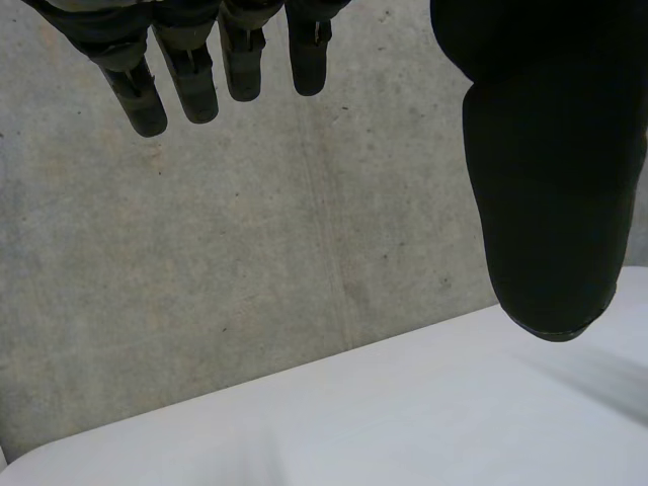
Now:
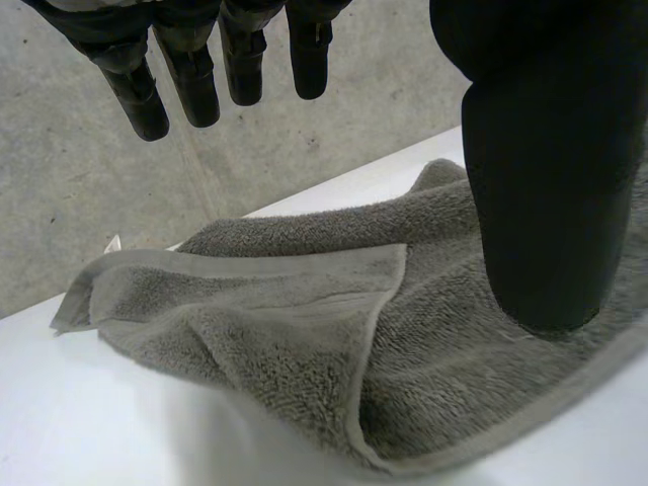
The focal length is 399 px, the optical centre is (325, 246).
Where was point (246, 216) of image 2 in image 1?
[376, 343]
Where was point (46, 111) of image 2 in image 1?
[238, 246]
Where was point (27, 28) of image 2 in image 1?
[240, 186]
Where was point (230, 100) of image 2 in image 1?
[379, 243]
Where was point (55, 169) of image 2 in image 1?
[234, 290]
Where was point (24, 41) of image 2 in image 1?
[236, 194]
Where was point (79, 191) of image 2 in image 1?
[248, 309]
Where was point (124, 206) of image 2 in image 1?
[278, 324]
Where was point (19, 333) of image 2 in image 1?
[188, 428]
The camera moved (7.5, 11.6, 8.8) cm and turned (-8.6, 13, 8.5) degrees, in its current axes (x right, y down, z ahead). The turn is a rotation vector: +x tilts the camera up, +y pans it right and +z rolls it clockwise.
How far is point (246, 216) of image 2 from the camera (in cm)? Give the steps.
Same point in image 1: (376, 343)
Lens distortion: small
Without the rotation = (376, 343) rotated by (8.6, -13, -8.5) degrees = (294, 279)
Parallax in y = 279 − 216 = 63 px
Pixels from centre = 279 − 246 = 33 px
Depth = (focal length × move down − pixels from centre × move ahead) ÷ parallax = (399 × 11.6 − 33 × 8.8) ÷ 63 = (4628.4 − 290.4) ÷ 63 = 4338 ÷ 63 = 68.9 cm
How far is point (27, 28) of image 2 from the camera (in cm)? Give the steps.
Same point in image 1: (240, 186)
Lens distortion: small
Without the rotation = (240, 186) rotated by (8.6, -13, -8.5) degrees = (120, 137)
Parallax in y = 137 − 28 = 109 px
Pixels from centre = 137 − 246 = -109 px
Depth = (focal length × move down − pixels from centre × move ahead) ÷ parallax = (399 × 11.6 − (-109) × 8.8) ÷ 109 = (4628.4 − (-959.2)) ÷ 109 = 5587.6 ÷ 109 = 51.3 cm
